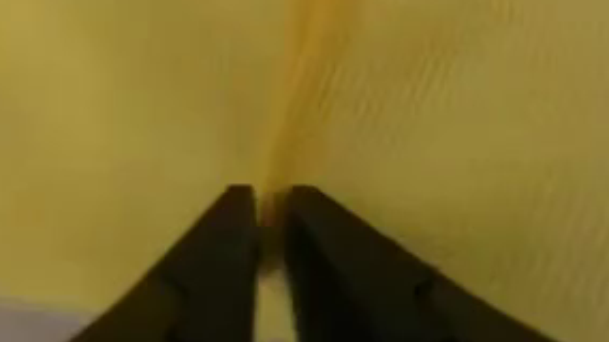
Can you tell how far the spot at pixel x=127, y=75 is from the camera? 11.7 cm
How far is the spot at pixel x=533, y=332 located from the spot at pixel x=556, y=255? 5.6 cm
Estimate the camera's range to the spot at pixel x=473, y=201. 12.0 cm
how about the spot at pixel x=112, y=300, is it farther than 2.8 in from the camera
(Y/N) Y
